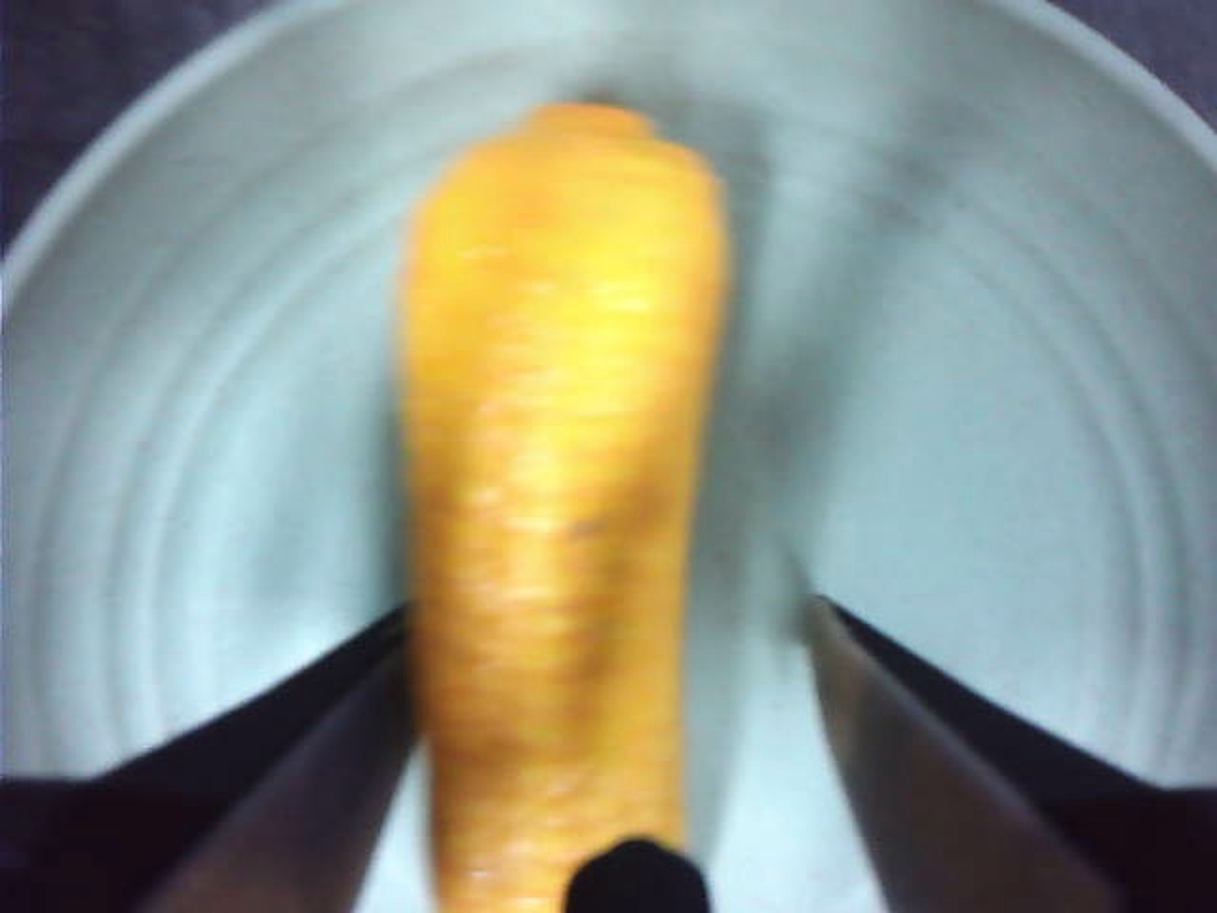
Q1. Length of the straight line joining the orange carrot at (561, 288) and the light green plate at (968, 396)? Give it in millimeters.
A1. About 72 mm.

